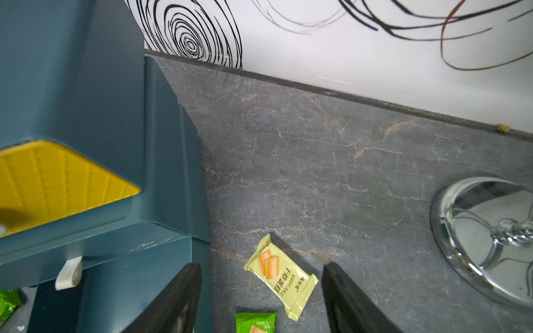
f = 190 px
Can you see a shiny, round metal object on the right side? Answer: Yes, there is one
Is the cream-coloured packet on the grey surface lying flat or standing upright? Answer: Lying flat
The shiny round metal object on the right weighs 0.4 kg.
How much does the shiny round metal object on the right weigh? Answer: 0.4 kg
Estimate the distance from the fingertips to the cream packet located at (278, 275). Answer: 16.4 cm.
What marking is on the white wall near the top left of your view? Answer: It has a black spiral surrounded by curved black lines.
